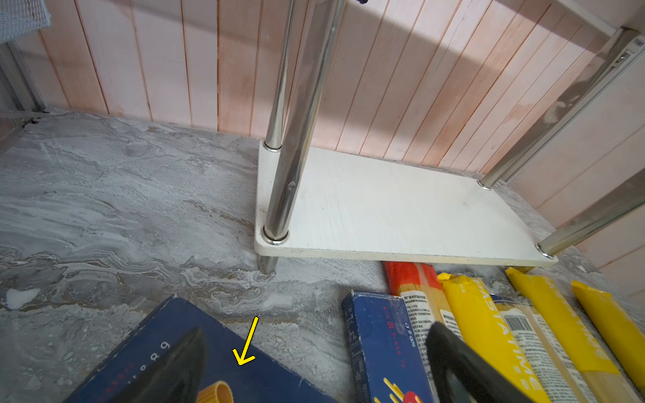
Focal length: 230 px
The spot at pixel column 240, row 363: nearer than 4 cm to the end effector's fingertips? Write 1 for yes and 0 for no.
0
